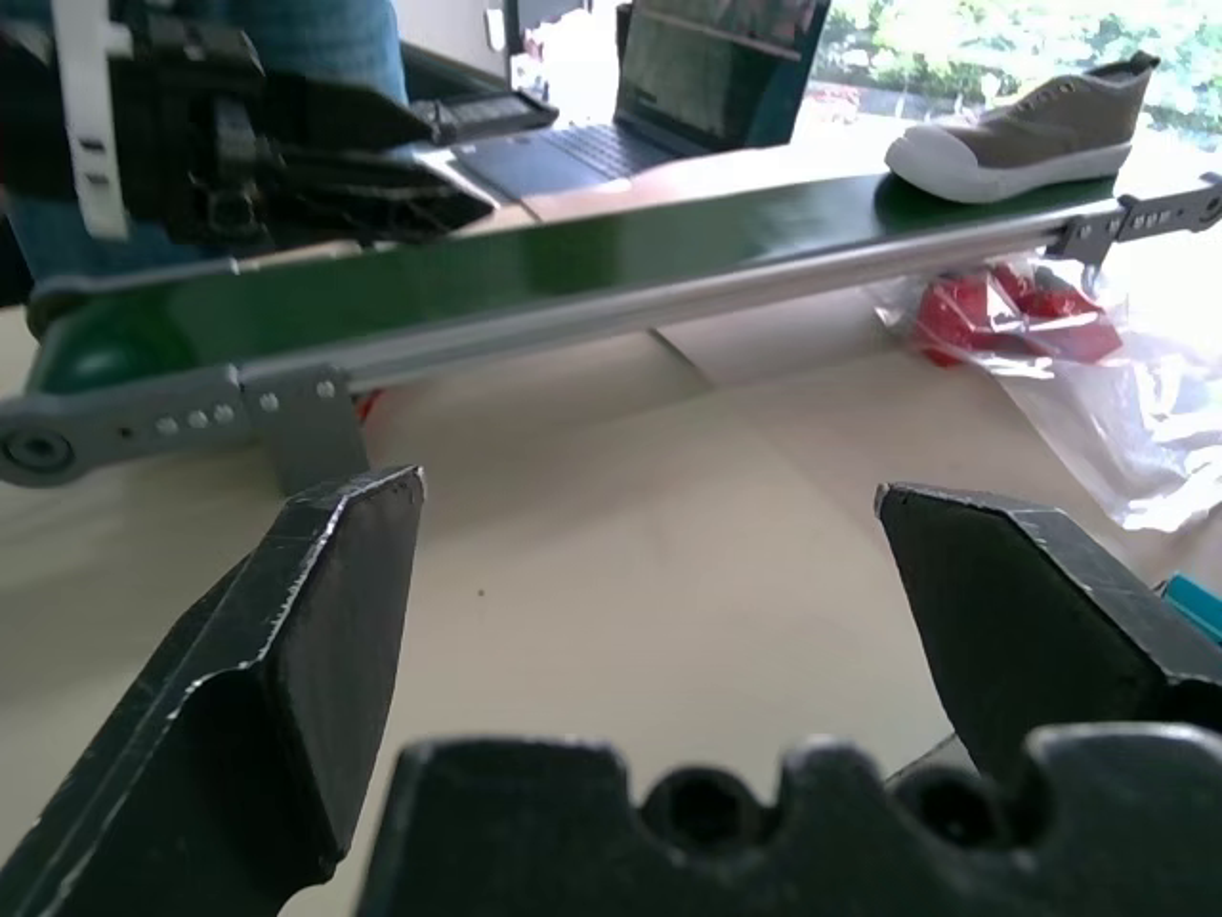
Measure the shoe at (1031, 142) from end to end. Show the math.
True span ≈ 14.4 cm
Opposite edges: (908, 181), (1138, 110)
Span in pixels = √((1138 - 908)² + (181 - 110)²) = 241 px
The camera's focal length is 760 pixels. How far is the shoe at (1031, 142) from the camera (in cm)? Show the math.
Distance from the camera = focal length · true span / span in pixels = 760 · 14.4 / 241 = 45.4 cm
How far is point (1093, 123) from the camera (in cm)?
42.9
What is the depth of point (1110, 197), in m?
0.443
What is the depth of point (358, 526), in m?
0.077
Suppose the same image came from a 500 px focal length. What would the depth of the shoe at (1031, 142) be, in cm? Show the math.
Distance from the camera = focal length · true span / span in pixels = 500 · 14.4 / 241 = 29.9 cm
